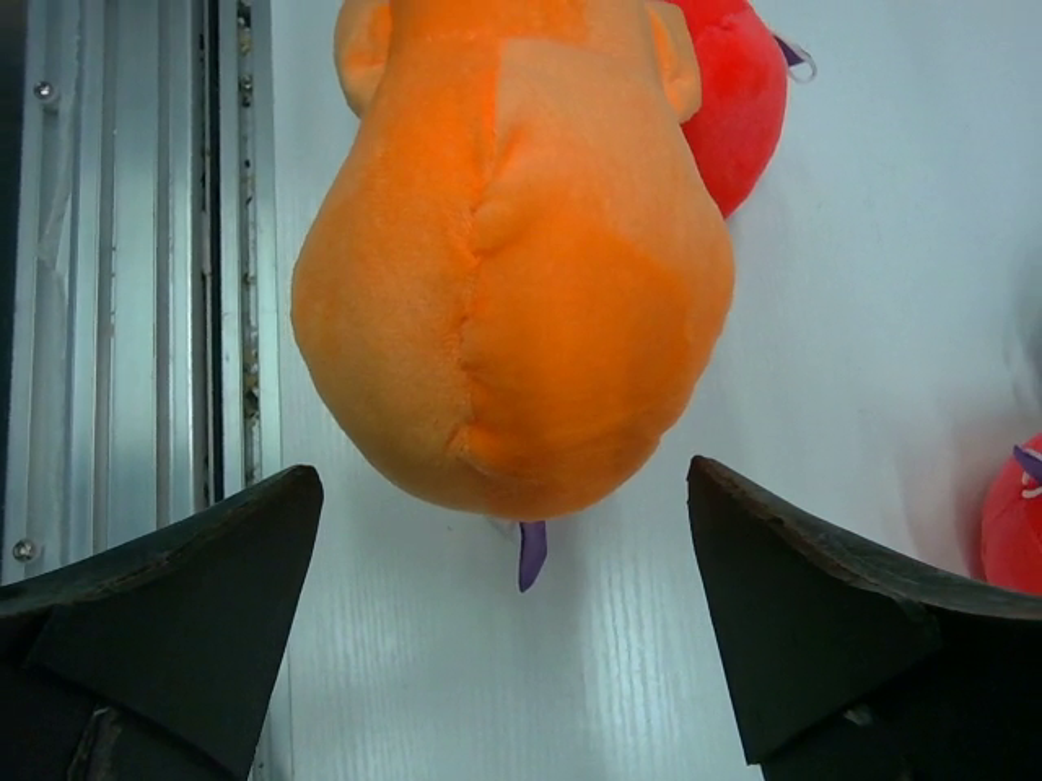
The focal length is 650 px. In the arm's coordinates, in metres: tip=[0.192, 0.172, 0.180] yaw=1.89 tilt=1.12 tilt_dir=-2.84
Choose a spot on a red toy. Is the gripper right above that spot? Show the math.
Red toy: pixel (1011, 532)
Going straight down, the gripper lands at: (501, 478)
Gap right in the picture ≈ 0.201 m
Gap up in the picture ≈ -0.011 m
Picture right, in the arm's axes = (cos(yaw), sin(yaw)) = (cos(1.89), sin(1.89)) = (-0.314, 0.949)
Picture up, in the arm's axes = (-sin(yaw), cos(yaw)) = (-0.949, -0.314)
Move = gap right · picture right + gap up · picture up = 0.201 · (-0.314, 0.949) + (-0.011) · (-0.949, -0.314) = (-0.053, 0.194) m
Target = tip + move = (0.192, 0.172) + (-0.053, 0.194) = (0.139, 0.366) m
Length of the move = √((-0.053)² + 0.194²) = 0.201 m
Lined up (within 0.02 m)? 0.201 ≥ 0.02, so no
